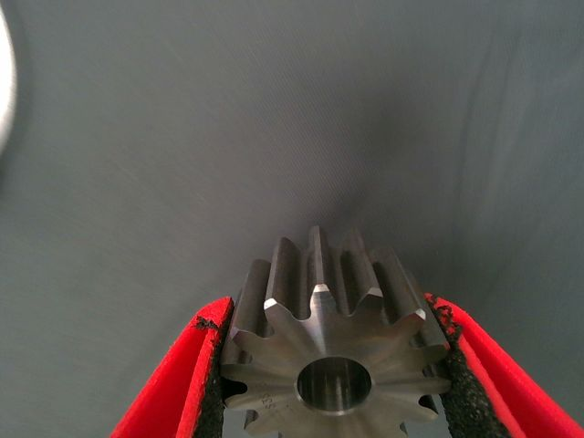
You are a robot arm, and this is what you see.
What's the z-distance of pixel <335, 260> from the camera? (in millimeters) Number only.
83
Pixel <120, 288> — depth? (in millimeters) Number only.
168
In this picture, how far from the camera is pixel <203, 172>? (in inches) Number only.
6.0
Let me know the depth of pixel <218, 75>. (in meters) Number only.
0.139
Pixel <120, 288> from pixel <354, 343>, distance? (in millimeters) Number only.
137
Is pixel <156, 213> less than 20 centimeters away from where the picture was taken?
Yes.
